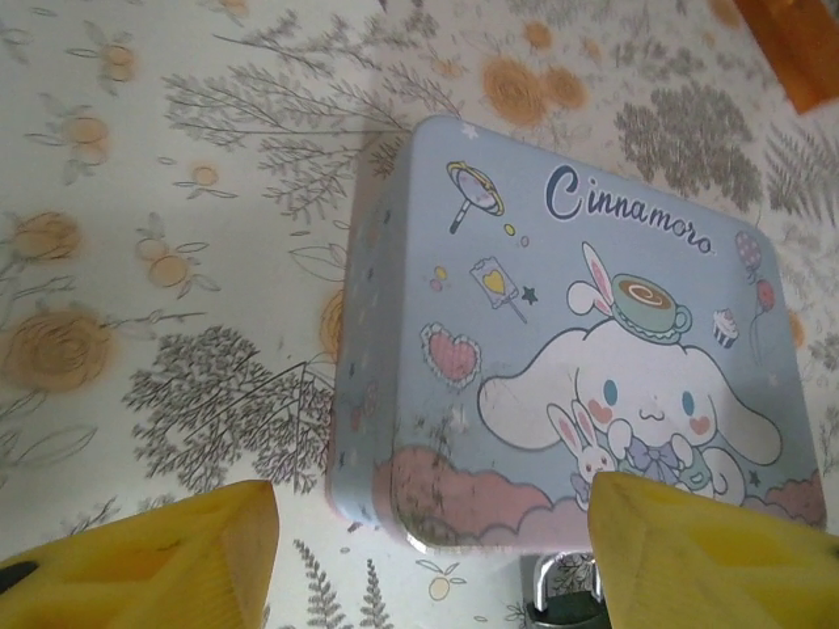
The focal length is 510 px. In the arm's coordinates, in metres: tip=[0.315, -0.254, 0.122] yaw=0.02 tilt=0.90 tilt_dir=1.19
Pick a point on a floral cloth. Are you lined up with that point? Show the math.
Floral cloth: pixel (197, 144)
Where the gripper would land if lowered straight down: (368, 503)
Error right in the picture: about -0.053 m
Error up in the picture: about 0.136 m
Picture right, in the arm's axes = (cos(yaw), sin(yaw)) = (cos(0.02), sin(0.02)) = (1.000, 0.020)
Picture up, in the arm's axes = (-sin(yaw), cos(yaw)) = (-0.020, 1.000)
Move = error right * picture right + error up * picture up = -0.053 * (1.000, 0.020) + 0.136 * (-0.020, 1.000) = (-0.056, 0.135) m
Target = tip + move = (0.315, -0.254) + (-0.056, 0.135) = (0.259, -0.119) m
Distance to move = sqrt((-0.056)^2 + 0.135^2) = 0.146 m
Lined up (within 0.02 m)? 0.146 >= 0.02, so no
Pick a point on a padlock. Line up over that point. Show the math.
Padlock: pixel (572, 609)
Where the gripper would land if lowered straight down: (368, 503)
Error right in the picture: about 0.096 m
Error up in the picture: about -0.038 m
Picture right, in the arm's axes = (cos(yaw), sin(yaw)) = (cos(0.02), sin(0.02)) = (1.000, 0.020)
Picture up, in the arm's axes = (-sin(yaw), cos(yaw)) = (-0.020, 1.000)
Move = error right * picture right + error up * picture up = 0.096 * (1.000, 0.020) + (-0.038) * (-0.020, 1.000) = (0.097, -0.036) m
Target = tip + move = (0.315, -0.254) + (0.097, -0.036) = (0.412, -0.290) m
Distance to move = sqrt(0.097^2 + (-0.036)^2) = 0.103 m
Lined up to begin with (within 0.02 m)? 0.103 >= 0.02, so no
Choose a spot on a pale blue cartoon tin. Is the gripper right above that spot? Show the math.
Pale blue cartoon tin: pixel (557, 321)
Where the gripper would land if lowered straight down: (368, 503)
Error right in the picture: about 0.058 m
Error up in the picture: about 0.052 m
Picture right, in the arm's axes = (cos(yaw), sin(yaw)) = (cos(0.02), sin(0.02)) = (1.000, 0.020)
Picture up, in the arm's axes = (-sin(yaw), cos(yaw)) = (-0.020, 1.000)
Move = error right * picture right + error up * picture up = 0.058 * (1.000, 0.020) + 0.052 * (-0.020, 1.000) = (0.057, 0.053) m
Target = tip + move = (0.315, -0.254) + (0.057, 0.053) = (0.372, -0.201) m
Distance to move = sqrt(0.057^2 + 0.053^2) = 0.078 m
Lined up (within 0.02 m)? 0.078 >= 0.02, so no
